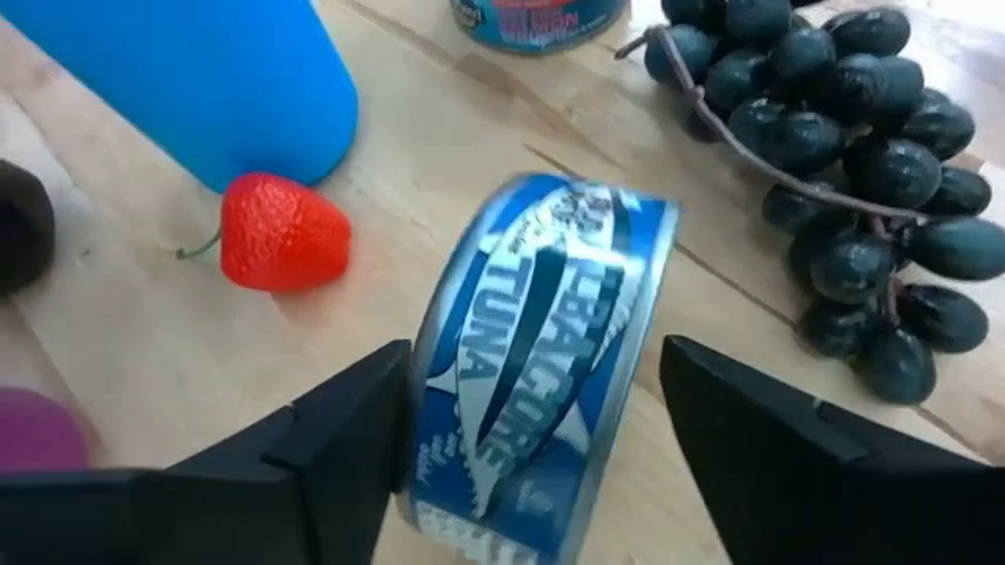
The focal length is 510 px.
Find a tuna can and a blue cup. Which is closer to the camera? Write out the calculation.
Tuna can: at (534, 361), depth ≈ 7.5 cm
Blue cup: at (187, 77), depth ≈ 14.0 cm
Comparison: 7.5 < 14.0
Closer to the camera: tuna can
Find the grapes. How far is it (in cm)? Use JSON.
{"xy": [825, 157], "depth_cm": 13.4}
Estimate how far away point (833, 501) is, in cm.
6.0
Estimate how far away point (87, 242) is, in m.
0.204
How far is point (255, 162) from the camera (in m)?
0.173
